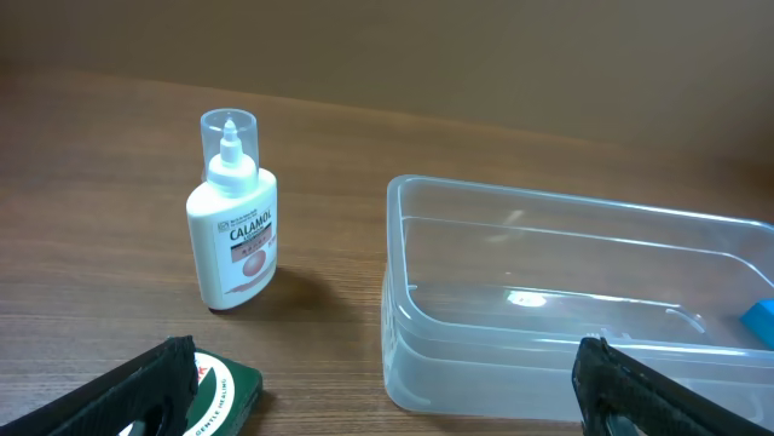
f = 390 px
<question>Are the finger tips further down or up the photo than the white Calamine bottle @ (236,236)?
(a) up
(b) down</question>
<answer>(b)</answer>
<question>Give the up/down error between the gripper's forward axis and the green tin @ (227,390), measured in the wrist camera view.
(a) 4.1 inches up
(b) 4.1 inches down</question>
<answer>(b)</answer>
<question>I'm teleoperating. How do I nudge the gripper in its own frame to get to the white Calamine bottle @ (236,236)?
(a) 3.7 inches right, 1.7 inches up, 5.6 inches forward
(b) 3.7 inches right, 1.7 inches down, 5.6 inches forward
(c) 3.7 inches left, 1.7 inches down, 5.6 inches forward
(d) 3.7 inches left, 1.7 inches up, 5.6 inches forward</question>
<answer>(c)</answer>
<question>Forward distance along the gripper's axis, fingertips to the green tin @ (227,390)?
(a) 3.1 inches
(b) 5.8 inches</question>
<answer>(a)</answer>
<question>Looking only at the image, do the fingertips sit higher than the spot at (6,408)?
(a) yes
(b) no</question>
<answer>(a)</answer>
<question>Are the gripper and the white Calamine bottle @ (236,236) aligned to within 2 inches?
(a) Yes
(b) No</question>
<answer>(b)</answer>
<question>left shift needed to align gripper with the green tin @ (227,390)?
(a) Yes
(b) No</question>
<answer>(a)</answer>
